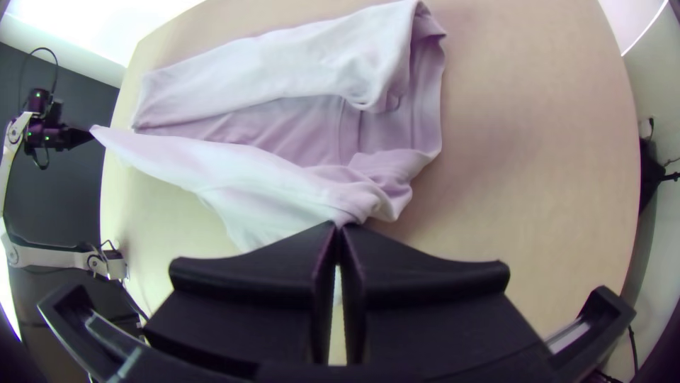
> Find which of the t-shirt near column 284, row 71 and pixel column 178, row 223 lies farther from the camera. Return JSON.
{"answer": "pixel column 178, row 223"}
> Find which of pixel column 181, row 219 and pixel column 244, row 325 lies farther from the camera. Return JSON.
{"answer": "pixel column 181, row 219"}
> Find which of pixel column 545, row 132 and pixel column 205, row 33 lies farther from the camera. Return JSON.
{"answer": "pixel column 205, row 33"}
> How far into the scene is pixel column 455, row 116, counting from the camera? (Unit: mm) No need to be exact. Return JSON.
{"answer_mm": 209}
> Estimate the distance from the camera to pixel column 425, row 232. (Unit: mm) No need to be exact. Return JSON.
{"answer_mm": 205}
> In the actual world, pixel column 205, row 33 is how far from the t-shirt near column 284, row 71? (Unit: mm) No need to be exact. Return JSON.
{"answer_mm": 276}
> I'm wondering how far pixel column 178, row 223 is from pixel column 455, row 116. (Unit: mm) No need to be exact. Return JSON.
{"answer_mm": 410}
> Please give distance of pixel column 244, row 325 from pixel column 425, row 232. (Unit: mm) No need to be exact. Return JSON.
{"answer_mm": 200}
